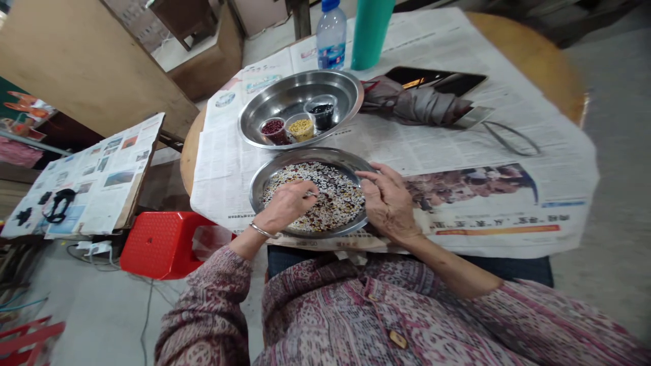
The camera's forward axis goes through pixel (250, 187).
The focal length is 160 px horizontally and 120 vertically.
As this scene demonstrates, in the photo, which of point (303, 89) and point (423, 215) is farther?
point (303, 89)

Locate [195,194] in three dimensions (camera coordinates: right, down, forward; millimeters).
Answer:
(-173, 31, 508)

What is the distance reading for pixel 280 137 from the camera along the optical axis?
391mm

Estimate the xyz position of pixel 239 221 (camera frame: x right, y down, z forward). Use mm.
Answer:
(-29, 114, 406)

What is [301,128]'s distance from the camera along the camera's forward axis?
1.177 ft

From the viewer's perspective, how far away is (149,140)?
2.974ft

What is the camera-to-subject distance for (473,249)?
0.839 feet

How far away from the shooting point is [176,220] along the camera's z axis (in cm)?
61.8

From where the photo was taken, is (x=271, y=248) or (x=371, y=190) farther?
(x=271, y=248)

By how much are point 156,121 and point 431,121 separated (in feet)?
3.878

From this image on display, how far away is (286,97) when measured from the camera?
402 mm

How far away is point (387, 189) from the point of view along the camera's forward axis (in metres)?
0.245

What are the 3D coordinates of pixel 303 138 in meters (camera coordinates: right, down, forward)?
(0.118, -0.146, 0.370)

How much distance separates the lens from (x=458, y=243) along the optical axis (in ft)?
0.851

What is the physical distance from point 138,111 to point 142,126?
1.435 feet

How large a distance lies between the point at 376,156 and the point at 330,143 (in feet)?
0.326

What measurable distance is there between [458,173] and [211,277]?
1.498 ft

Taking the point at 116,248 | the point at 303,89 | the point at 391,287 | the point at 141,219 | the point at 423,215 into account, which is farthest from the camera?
the point at 116,248

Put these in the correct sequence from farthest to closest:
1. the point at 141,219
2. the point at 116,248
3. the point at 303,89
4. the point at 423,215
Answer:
the point at 116,248 → the point at 141,219 → the point at 303,89 → the point at 423,215

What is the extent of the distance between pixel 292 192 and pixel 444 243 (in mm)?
271

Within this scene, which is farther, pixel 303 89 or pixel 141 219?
pixel 141 219

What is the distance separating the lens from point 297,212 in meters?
0.263

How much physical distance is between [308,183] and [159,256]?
607 millimetres
